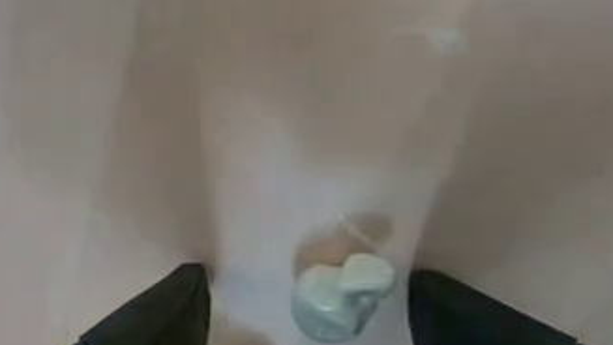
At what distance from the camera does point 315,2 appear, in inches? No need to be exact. 3 inches
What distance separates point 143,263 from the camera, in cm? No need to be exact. 11 centimetres
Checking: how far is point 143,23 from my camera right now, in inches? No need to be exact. 3 inches
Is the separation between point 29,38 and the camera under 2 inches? no
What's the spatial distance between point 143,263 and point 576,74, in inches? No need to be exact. 3 inches
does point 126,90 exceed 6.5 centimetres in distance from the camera yes
